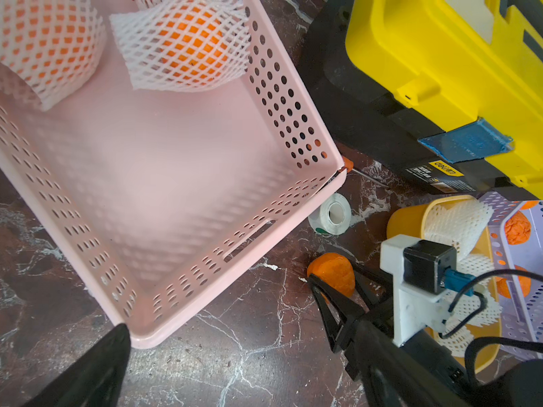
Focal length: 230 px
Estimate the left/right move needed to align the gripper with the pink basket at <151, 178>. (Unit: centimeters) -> Relative to the jaws, the side-to-side position of the pink basket at <151, 178> is 10.2cm to the left.
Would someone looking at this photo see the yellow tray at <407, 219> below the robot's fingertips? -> No.
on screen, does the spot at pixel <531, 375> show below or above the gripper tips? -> The spot at pixel <531, 375> appears below the gripper tips in the shot.
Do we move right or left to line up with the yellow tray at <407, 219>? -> The yellow tray at <407, 219> is positioned to the gripper's right.
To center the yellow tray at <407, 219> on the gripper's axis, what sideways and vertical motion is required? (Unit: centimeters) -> The in-plane displacement from the gripper axis to the yellow tray at <407, 219> amounts to 24.9cm to the right and 8.8cm down.
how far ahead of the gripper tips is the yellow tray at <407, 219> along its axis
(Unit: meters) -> The gripper's remaining advance to be level with the yellow tray at <407, 219> is 0.235m.
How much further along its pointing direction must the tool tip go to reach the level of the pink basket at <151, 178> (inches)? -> To be level with the pink basket at <151, 178>, the gripper must still advance 7.0in.
